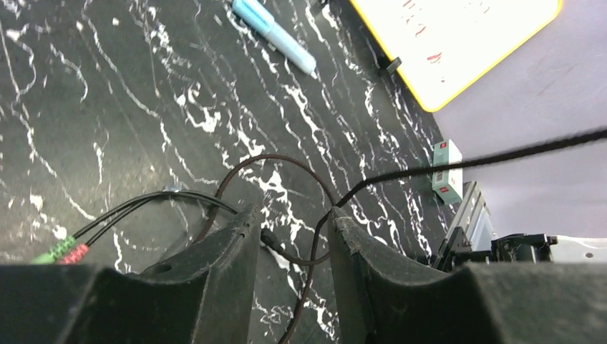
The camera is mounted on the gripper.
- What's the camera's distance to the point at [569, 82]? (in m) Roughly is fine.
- 0.56 metres
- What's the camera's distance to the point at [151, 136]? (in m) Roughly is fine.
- 0.23 metres
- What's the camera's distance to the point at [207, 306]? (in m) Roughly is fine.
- 0.07 metres
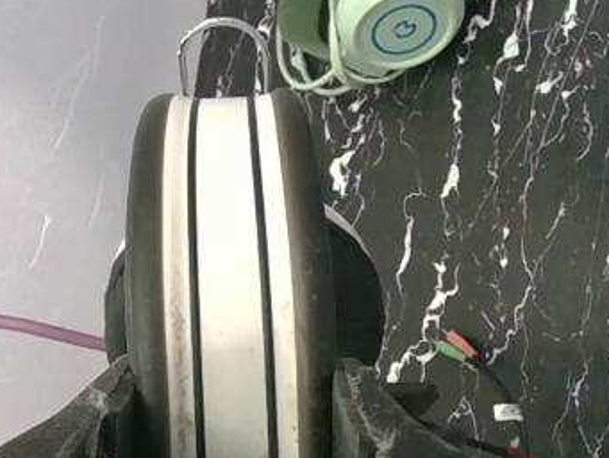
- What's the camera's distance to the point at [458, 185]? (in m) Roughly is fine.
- 0.62 metres
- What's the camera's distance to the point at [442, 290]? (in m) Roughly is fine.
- 0.61 metres
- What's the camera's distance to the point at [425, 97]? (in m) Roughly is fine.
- 0.66 metres
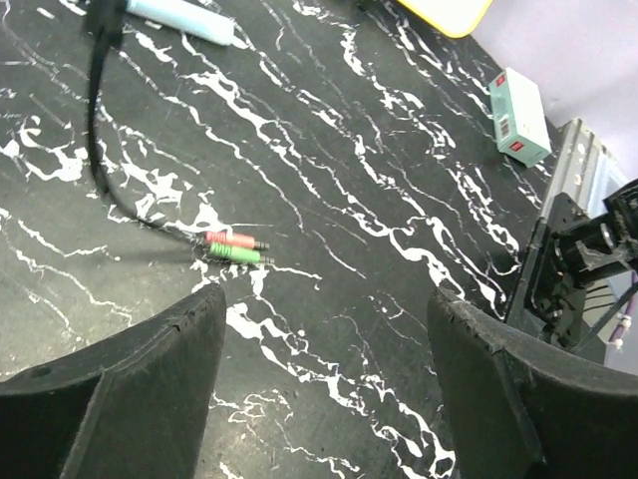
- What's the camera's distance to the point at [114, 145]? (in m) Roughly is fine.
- 0.27 metres
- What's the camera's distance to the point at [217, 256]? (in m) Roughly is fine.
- 0.27 metres
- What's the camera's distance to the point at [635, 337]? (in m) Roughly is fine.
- 0.48 metres
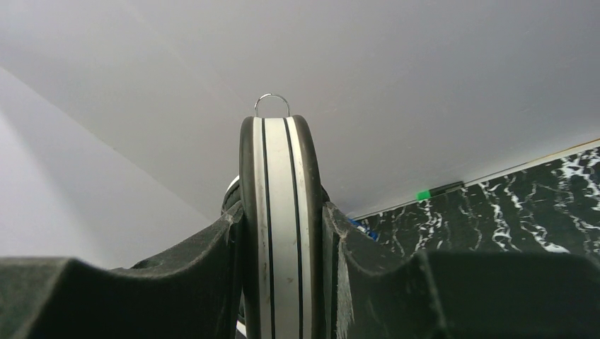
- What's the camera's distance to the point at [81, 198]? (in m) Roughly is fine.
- 0.73 metres
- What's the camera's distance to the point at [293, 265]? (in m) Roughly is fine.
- 0.13 metres
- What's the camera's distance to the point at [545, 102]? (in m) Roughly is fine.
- 0.51 metres
